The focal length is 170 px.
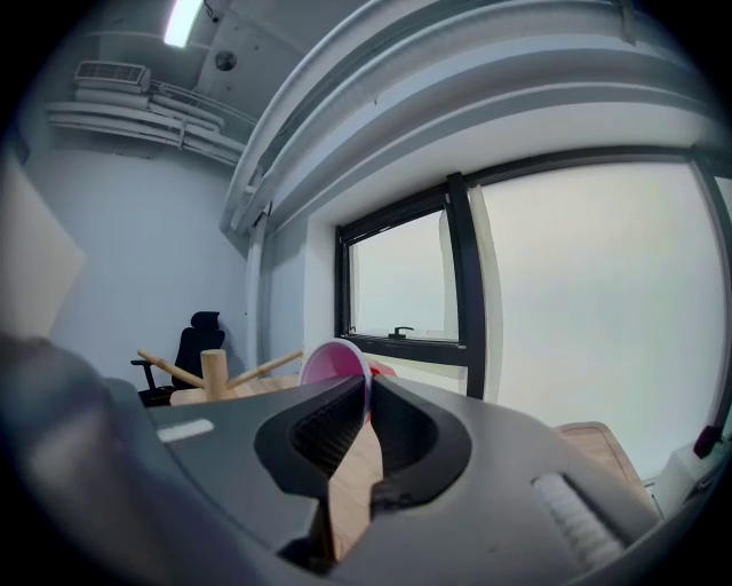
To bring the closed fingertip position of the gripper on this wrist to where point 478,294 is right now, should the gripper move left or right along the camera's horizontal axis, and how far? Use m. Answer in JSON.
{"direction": "right", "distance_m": 0.472}

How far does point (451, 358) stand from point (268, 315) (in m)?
1.599

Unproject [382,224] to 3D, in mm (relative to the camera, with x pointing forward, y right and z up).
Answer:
(1073, 91, 418)

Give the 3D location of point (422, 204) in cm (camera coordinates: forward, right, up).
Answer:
(89.0, 30.4, 47.9)

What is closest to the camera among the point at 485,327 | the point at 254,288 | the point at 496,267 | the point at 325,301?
the point at 485,327

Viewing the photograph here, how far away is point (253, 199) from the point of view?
116.7 cm

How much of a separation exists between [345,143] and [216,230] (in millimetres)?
1655

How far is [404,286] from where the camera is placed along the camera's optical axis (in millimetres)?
1023

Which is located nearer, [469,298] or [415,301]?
[469,298]

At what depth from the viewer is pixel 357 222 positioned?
1.231m

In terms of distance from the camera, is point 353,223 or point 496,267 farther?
point 353,223

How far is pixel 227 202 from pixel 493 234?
1.898m

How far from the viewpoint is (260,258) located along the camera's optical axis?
141.6 cm

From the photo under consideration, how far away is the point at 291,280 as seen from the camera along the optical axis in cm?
124.7

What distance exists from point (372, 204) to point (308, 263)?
58.1cm

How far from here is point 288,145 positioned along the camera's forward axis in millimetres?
759

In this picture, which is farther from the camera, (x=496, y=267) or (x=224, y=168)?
(x=224, y=168)

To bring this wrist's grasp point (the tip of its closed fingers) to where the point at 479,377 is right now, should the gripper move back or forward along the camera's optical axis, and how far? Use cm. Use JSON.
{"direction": "forward", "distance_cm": 50.9}

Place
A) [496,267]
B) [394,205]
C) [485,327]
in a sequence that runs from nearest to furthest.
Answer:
1. [485,327]
2. [496,267]
3. [394,205]

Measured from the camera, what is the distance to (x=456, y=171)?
2.370 feet

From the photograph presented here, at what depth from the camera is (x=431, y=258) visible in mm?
915

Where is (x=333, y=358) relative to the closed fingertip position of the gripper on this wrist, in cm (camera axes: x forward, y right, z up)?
(3.5, -2.3, -0.6)

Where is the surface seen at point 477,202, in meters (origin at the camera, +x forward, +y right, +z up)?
(0.725, 0.544, 0.438)

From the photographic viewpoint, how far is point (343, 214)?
1175 millimetres

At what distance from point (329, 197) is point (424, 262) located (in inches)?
28.08

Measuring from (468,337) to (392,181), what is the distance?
0.856 meters

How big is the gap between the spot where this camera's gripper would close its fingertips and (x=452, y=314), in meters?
0.832
